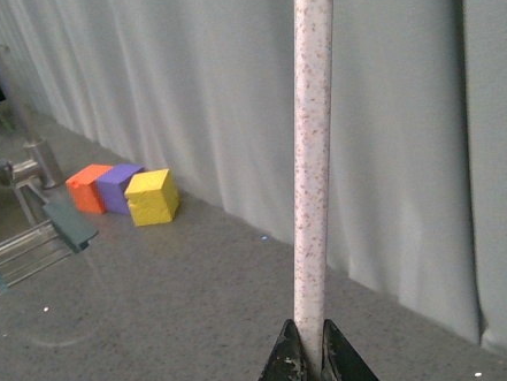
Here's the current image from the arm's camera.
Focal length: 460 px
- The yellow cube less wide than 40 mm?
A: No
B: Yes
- A
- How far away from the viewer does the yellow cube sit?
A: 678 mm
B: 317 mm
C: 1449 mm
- A
